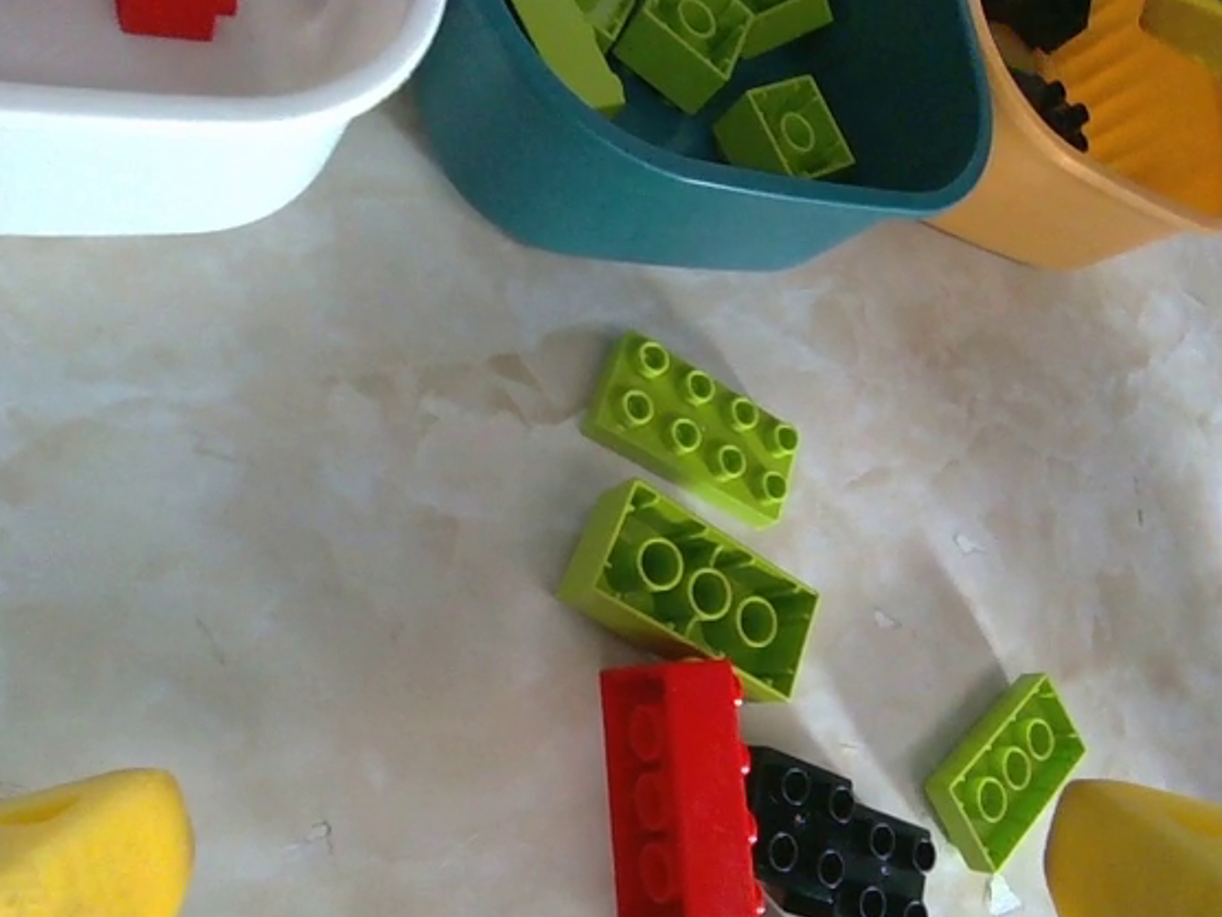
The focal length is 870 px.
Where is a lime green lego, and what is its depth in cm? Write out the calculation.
Pixel: (657, 575)
Endpoints: (586, 531), (799, 663)
Size in pixels = √((799 - 586)² + (663 - 531)²) = 251 px
Physical size ≈ 6.6 cm
Depth = focal length · physical size / size in pixels = 870 · 6.6 / 251 = 22.9 cm
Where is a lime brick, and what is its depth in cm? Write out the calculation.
Pixel: (672, 420)
Endpoints: (601, 378), (788, 479)
Size in pixels = √((788 - 601)² + (479 - 378)²) = 213 px
Physical size ≈ 6.2 cm
Depth = focal length · physical size / size in pixels = 870 · 6.2 / 213 = 25.3 cm
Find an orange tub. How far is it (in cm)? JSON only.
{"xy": [1163, 170], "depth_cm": 35.4}
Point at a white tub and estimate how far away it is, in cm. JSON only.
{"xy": [66, 126], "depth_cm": 12.8}
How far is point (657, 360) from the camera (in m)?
0.24
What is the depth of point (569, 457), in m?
0.23
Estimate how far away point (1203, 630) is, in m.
0.36
